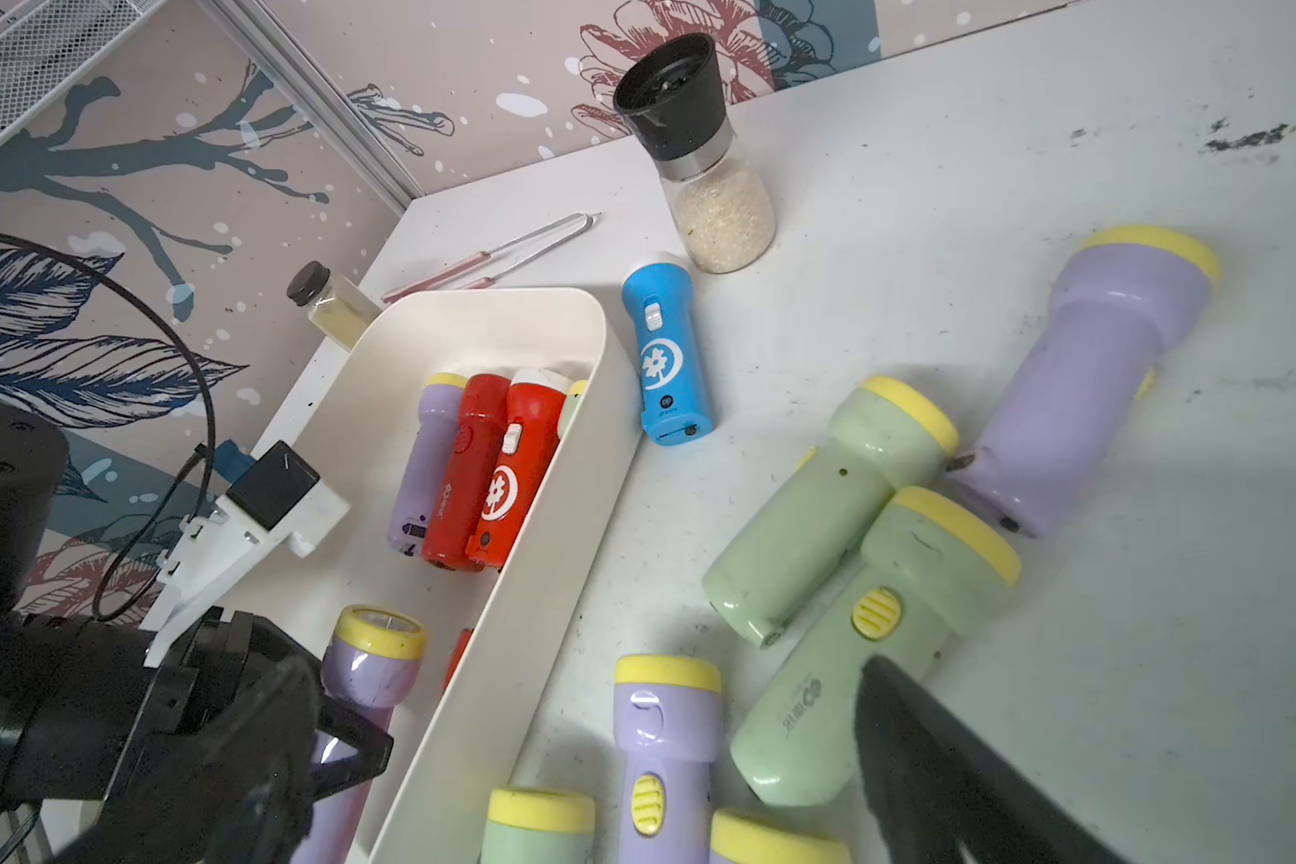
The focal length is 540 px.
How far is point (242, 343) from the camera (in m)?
0.671
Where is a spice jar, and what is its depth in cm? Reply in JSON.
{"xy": [667, 101], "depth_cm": 28.8}
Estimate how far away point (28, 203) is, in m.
0.523
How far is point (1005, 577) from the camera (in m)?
0.188
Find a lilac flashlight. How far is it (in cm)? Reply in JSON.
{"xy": [667, 717], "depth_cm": 20.9}
